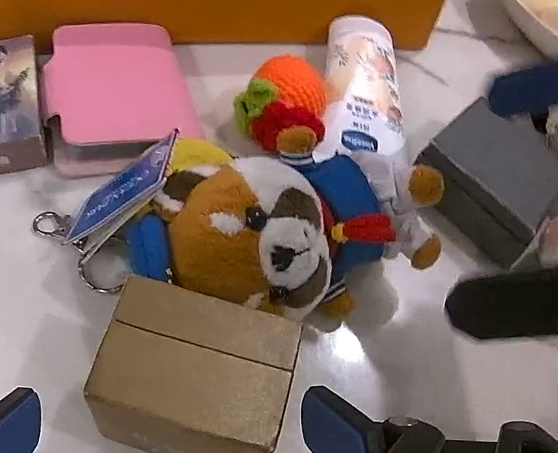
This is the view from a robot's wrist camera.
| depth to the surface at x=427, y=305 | 25.1 cm |
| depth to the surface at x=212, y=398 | 15.7 cm |
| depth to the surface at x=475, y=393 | 23.0 cm |
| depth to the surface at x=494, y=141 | 28.0 cm |
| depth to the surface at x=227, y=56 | 32.5 cm |
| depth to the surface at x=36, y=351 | 20.0 cm |
